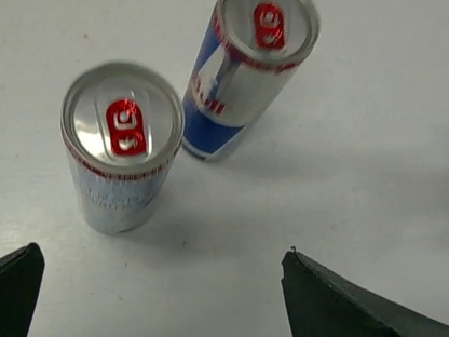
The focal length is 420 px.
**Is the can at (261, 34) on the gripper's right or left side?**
Right.

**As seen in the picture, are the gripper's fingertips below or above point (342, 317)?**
Above.

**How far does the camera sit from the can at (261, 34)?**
0.200 meters.

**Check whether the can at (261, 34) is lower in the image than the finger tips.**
No.

